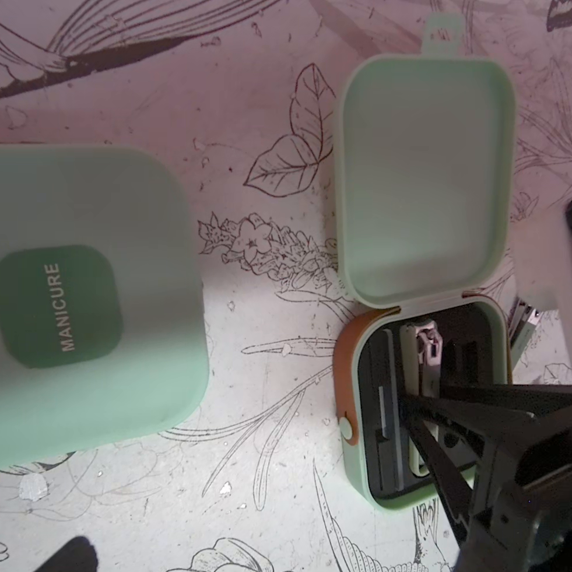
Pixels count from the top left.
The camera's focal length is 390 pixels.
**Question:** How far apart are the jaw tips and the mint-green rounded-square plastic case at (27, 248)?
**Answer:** Something like 12.8 cm.

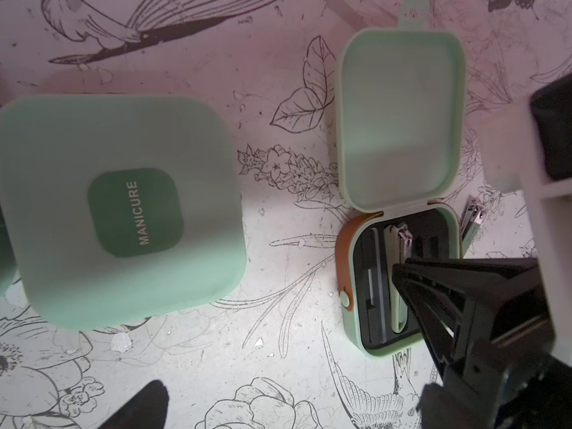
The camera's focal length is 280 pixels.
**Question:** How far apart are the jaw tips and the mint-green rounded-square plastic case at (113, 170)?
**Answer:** Something like 12.9 cm.

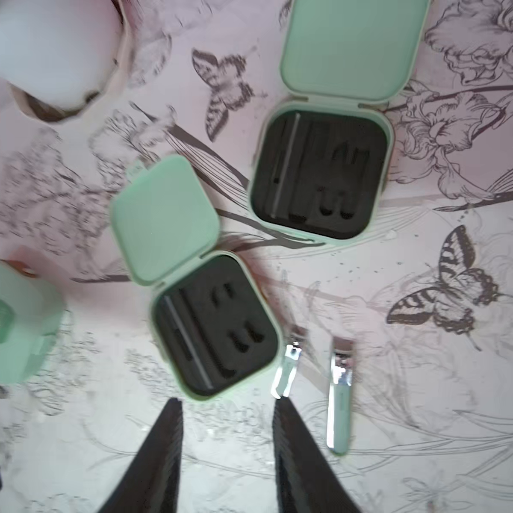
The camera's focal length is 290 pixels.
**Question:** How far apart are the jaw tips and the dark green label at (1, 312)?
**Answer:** Something like 33.7 cm.

